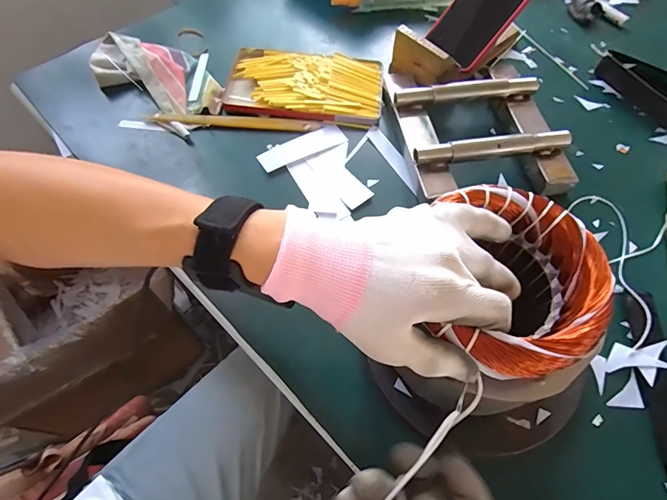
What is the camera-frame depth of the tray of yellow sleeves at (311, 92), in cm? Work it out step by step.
Edges: (229, 76), (382, 95)
True span across the line of sight ≈ 20.0 cm
Apparent span = √((382 - 229)² + (95 - 76)²) = 154 px
Focal length ≈ 400 px
Depth = focal length × true span / apparent span = 400 × 20.0 / 154 = 51.9 cm
